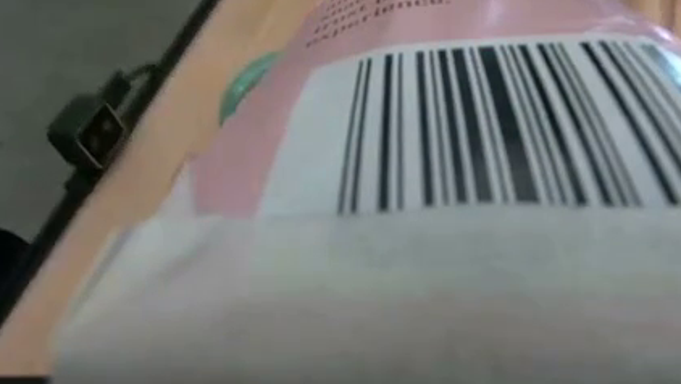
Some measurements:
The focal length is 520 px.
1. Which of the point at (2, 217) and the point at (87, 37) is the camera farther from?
the point at (87, 37)
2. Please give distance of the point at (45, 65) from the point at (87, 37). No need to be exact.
16 cm
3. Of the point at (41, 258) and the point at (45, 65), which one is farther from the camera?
the point at (45, 65)
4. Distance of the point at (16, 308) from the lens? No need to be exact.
40 cm
